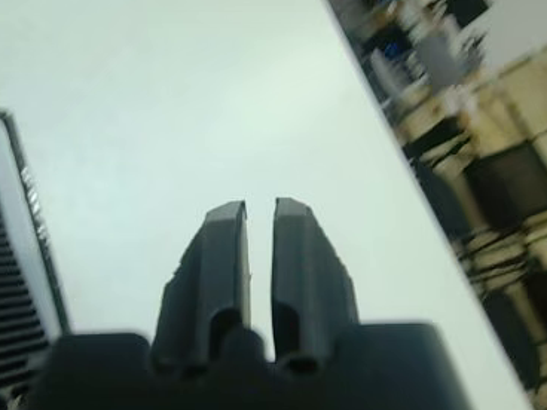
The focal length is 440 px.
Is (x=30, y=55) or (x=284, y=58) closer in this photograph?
(x=30, y=55)

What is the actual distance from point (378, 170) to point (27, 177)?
44.1 centimetres

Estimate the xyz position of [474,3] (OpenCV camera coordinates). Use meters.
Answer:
(1.981, -1.980, 4.522)

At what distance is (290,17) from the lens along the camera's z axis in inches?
21.70

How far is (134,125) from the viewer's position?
0.229 m

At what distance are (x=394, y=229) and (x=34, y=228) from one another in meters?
0.398

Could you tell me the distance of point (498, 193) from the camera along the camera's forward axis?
297.1cm

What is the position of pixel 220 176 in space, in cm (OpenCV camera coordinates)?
(-3.2, -1.7, 26.8)

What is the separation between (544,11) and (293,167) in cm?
498.9

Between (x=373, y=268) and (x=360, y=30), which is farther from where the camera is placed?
(x=360, y=30)

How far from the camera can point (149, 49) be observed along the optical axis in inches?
10.81

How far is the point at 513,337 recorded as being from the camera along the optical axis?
2555 mm

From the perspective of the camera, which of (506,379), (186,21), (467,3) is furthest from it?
(467,3)

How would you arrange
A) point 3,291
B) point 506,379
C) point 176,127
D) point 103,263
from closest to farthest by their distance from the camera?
point 3,291, point 103,263, point 176,127, point 506,379

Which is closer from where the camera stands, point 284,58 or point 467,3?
point 284,58

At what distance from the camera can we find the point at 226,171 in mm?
277

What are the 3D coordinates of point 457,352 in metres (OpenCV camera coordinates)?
(0.183, 0.148, 0.439)

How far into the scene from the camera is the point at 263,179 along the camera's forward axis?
308 millimetres

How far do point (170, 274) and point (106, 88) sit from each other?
10.2cm

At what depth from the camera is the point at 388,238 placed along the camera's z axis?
0.448 meters

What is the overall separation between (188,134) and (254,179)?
0.058m

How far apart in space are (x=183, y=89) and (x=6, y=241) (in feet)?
0.596

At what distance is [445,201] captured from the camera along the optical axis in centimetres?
284.1
